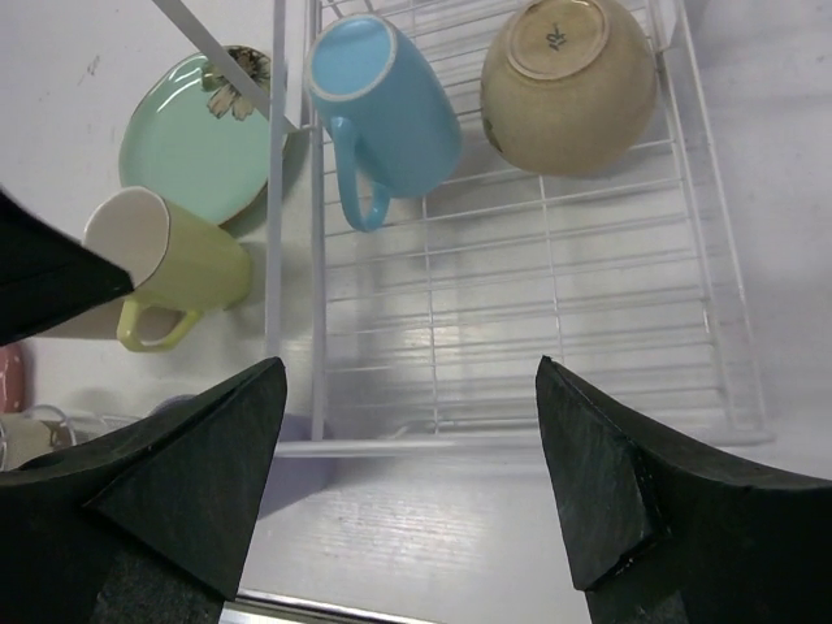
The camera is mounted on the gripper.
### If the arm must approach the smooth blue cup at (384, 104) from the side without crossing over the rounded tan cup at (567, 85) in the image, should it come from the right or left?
Left.

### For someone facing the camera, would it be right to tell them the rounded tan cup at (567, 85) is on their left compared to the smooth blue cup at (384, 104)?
Yes.

